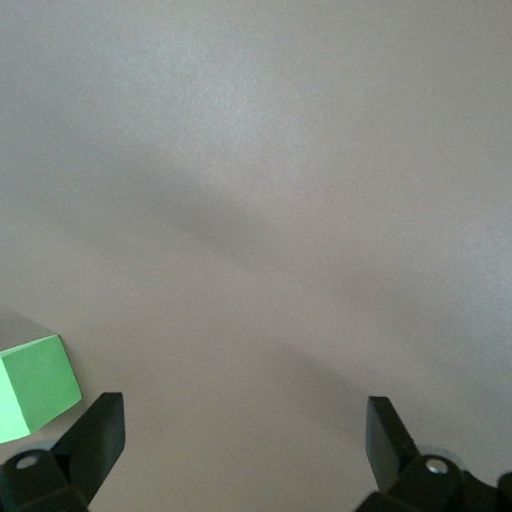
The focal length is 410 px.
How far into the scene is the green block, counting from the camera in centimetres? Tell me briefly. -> Looks like 28.9 centimeters.
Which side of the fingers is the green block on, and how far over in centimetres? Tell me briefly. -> Approximately 18.0 centimeters left.
